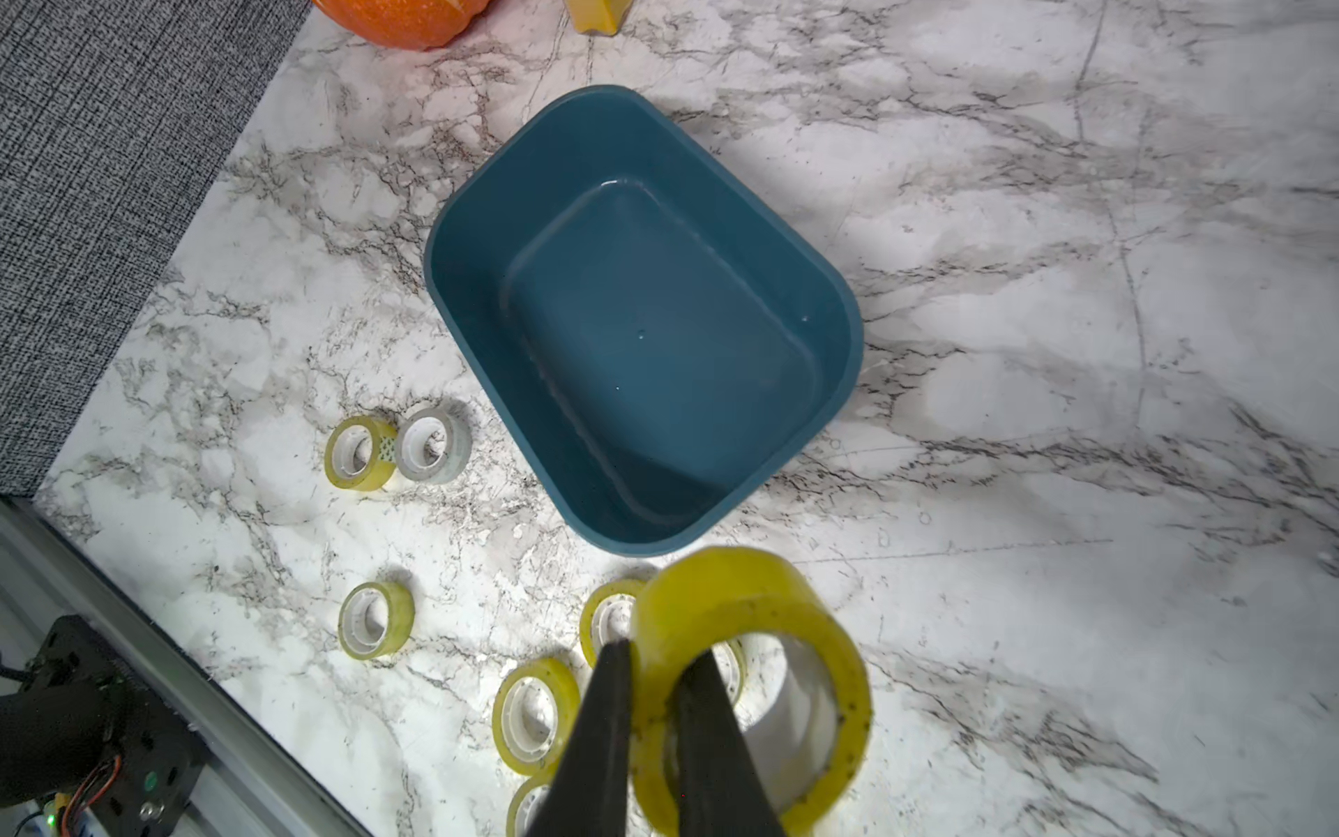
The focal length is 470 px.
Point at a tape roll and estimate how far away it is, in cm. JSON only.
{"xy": [360, 448], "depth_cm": 34.9}
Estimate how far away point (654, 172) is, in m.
0.318
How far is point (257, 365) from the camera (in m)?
0.403
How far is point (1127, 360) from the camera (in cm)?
23.2
